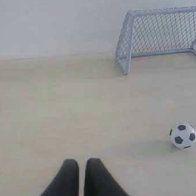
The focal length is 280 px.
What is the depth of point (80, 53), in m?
0.68
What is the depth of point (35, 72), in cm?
60.7
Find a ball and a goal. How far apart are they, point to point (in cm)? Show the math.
Ball: pixel (183, 135), depth ≈ 37.3 cm
Goal: pixel (173, 36), depth ≈ 65.9 cm
Offset in the image plane ≈ 22.7 cm
Depth offset = 65.9 - 37.3 = 28.6 cm
Straight-line distance = √(offset in the image plane² + depth offset²) = √(22.7² + 28.6²) = 36.5 cm
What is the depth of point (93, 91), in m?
0.53
